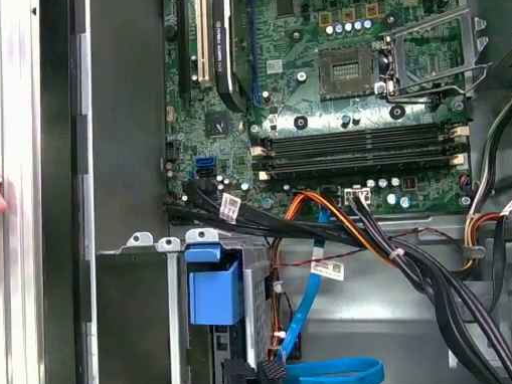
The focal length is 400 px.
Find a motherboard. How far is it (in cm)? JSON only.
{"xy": [295, 93], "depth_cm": 33.5}
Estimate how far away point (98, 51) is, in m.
0.225
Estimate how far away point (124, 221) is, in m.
0.259
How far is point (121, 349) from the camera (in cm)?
25.6
